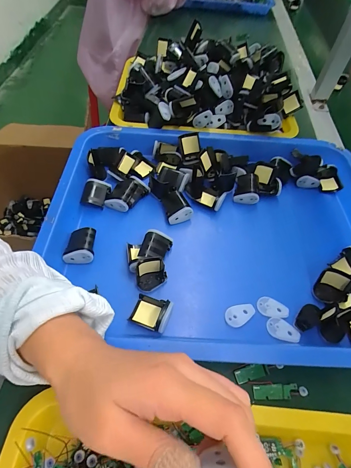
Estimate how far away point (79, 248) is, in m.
0.318
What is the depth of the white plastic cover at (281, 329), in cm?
29.0
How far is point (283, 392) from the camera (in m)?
0.259
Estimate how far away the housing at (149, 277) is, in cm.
30.2
